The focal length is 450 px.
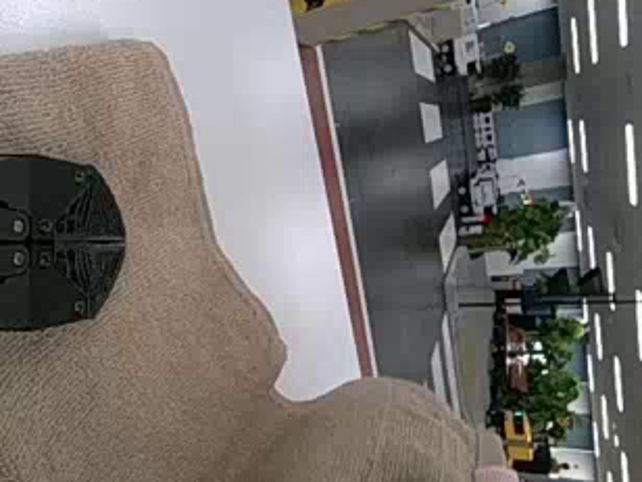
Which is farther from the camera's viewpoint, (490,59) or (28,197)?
(490,59)

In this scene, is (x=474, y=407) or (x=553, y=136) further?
(x=553, y=136)

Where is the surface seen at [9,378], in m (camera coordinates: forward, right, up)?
(0.163, -0.121, -0.054)

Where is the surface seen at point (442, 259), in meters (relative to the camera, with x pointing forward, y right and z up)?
(6.520, 1.682, -0.263)

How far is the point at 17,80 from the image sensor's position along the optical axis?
155 mm

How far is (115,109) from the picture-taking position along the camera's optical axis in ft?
0.619

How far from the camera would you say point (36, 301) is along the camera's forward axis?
0.138 meters

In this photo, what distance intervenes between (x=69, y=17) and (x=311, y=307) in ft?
0.971

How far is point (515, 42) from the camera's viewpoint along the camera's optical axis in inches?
471.70

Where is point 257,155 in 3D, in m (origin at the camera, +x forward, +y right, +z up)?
(0.352, -0.051, 0.067)

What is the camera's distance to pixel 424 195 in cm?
573.9

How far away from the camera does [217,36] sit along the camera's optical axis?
0.315 m

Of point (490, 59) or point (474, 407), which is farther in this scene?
point (490, 59)

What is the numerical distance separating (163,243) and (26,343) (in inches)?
3.20

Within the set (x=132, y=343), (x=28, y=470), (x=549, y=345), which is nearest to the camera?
(x=28, y=470)

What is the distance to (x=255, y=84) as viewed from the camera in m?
0.360

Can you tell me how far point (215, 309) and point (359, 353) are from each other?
288.0 cm

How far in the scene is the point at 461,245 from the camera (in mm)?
8330

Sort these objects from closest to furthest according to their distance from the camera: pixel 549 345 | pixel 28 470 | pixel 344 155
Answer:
pixel 28 470
pixel 344 155
pixel 549 345

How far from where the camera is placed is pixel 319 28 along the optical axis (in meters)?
2.318

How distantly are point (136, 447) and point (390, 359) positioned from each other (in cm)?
362.8

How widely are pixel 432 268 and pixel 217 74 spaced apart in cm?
558.5

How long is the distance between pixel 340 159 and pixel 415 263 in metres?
2.152
